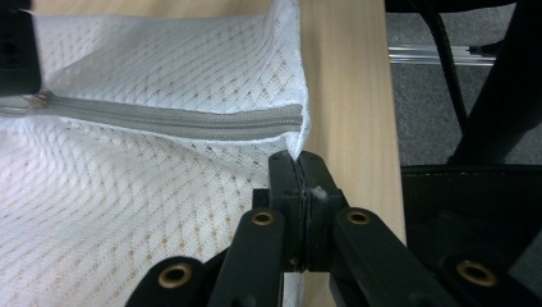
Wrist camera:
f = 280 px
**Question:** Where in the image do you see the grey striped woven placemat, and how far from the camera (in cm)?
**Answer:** I can't see the grey striped woven placemat here.

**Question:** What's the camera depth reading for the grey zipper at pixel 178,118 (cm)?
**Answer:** Maybe 13 centimetres.

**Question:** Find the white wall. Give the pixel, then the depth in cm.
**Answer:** This photo doesn't show any white wall.

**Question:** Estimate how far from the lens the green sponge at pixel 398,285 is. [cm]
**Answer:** This image doesn't seem to have a green sponge in it.

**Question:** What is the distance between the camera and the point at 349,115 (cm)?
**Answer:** Roughly 14 centimetres.

